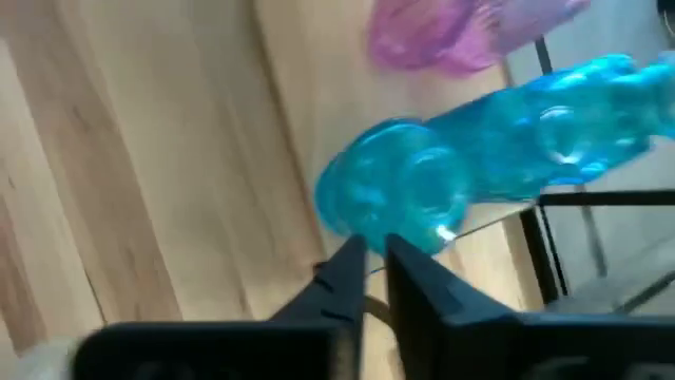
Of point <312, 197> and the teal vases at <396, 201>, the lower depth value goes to the teal vases at <396, 201>.
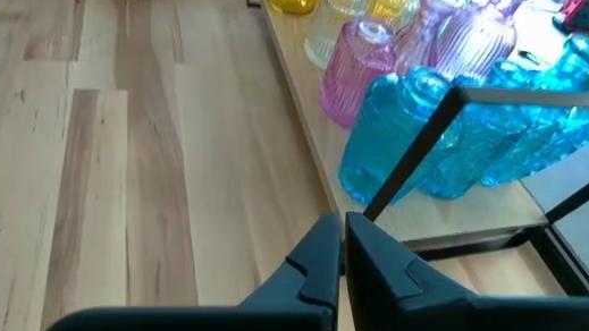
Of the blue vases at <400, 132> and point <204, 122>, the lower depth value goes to the blue vases at <400, 132>.
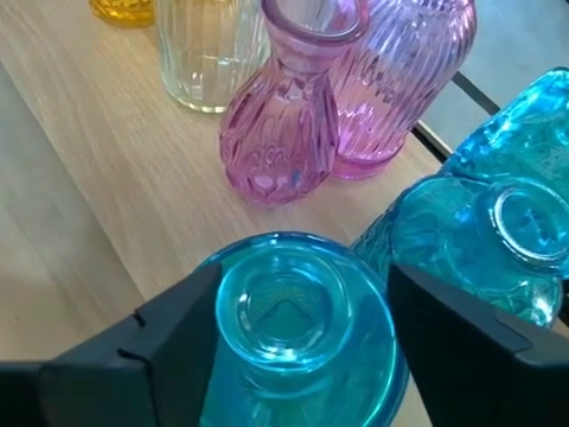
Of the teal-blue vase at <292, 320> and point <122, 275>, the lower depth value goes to the teal-blue vase at <292, 320>.
